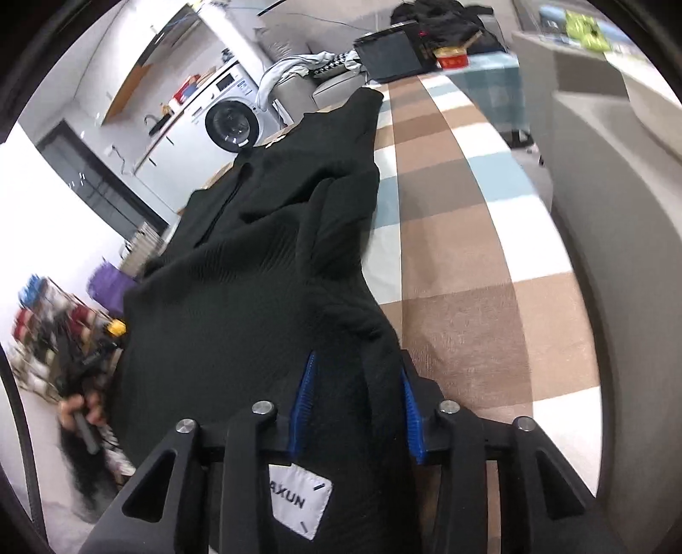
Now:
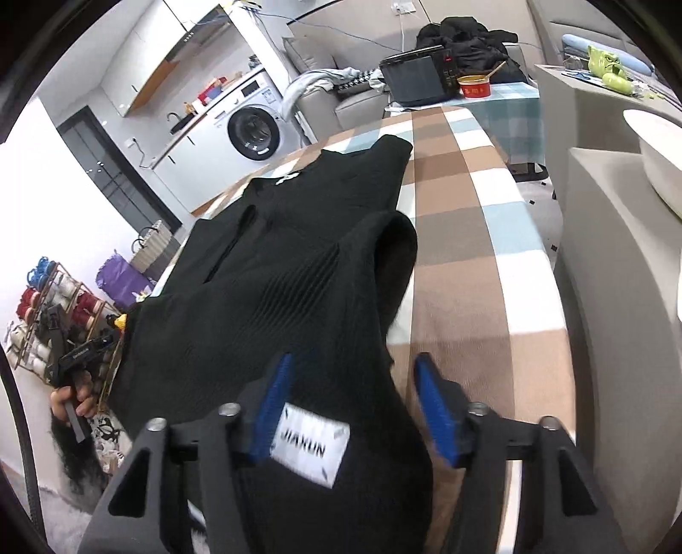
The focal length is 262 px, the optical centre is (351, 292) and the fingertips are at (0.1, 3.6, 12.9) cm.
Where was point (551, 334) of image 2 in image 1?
[557, 279]
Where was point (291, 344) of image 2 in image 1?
[282, 309]
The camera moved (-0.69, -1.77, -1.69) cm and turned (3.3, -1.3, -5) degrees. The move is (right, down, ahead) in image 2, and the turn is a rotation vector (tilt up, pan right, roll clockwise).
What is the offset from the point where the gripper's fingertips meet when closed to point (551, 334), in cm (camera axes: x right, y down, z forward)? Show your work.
Same point in image 1: (557, 279)
Lens distortion: too large to triangulate
Estimated depth ≈ 13.0 cm
Right of the camera ≈ 12.8 cm
Down from the camera ≈ 2.7 cm
From the fingertips = (right, down, depth) - fingertips = (12.8, 2.7, 13.0) - (0.1, 3.6, 12.9) = (12.7, -0.9, 0.1) cm
Would the fingertips close on that exact spot? no
